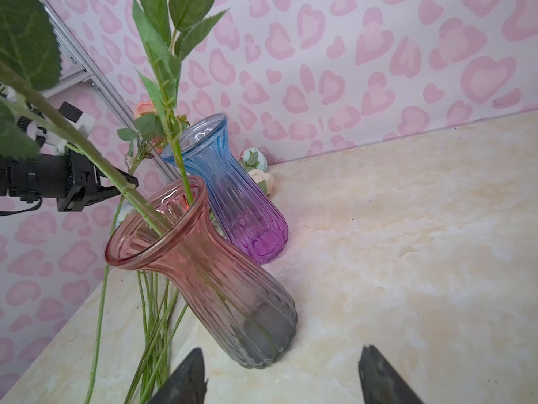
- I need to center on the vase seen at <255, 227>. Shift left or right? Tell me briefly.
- Left!
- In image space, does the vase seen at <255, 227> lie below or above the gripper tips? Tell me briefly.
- The vase seen at <255, 227> appears above the gripper tips in the picture.
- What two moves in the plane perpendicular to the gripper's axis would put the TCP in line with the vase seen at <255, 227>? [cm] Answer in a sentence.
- It's 4 cm left and 10 cm down in the gripper's frame.
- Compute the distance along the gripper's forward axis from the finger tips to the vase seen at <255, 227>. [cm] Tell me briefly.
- Approximately 29 cm.
